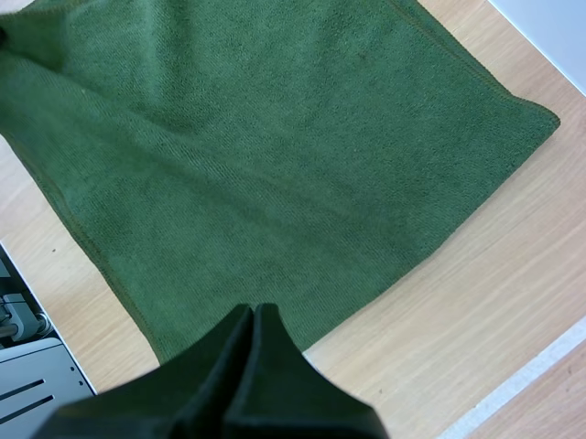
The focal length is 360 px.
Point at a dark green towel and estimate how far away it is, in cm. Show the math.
Pixel: (275, 155)
Endpoints: (35, 180), (504, 180)
Size in the image = 504 - 35 = 469 px
Actual size: about 38.4 cm
Depth = focal length * actual size / size in the image = 360 * 38.4 / 469 = 29.5 cm
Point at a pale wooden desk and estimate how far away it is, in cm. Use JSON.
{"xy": [494, 275], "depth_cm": 26.5}
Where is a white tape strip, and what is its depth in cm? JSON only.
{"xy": [522, 375], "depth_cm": 25.5}
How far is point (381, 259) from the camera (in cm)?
27.1
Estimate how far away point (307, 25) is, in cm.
29.8
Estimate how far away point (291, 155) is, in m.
0.29
